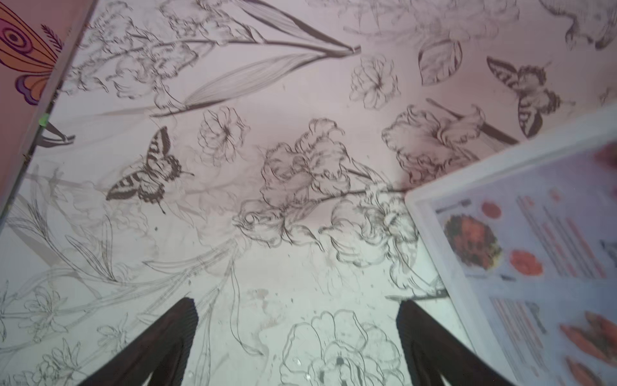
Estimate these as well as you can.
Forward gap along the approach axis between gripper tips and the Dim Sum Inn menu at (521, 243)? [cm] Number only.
4.3
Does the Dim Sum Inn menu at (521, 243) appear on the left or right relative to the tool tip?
right
